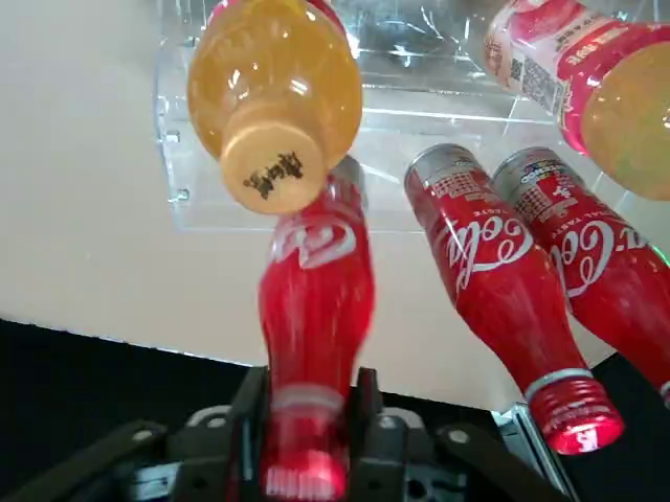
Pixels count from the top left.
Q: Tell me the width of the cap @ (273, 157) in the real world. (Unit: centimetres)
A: 2.8cm
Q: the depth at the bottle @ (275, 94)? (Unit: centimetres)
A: 11.4cm
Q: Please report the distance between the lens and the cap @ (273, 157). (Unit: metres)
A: 0.108m
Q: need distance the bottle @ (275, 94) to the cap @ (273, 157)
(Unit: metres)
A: 0.020m
